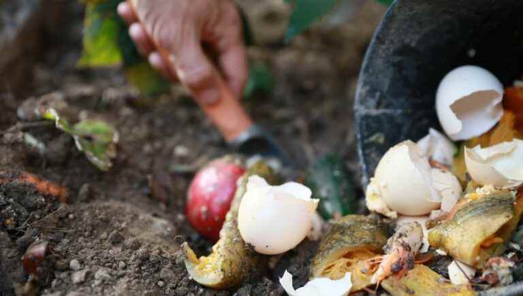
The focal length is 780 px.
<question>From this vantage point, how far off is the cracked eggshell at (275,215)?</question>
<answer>44.9 cm</answer>
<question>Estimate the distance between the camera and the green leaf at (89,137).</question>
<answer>54.1 cm</answer>
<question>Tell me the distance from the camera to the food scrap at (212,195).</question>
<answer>51.9 cm</answer>
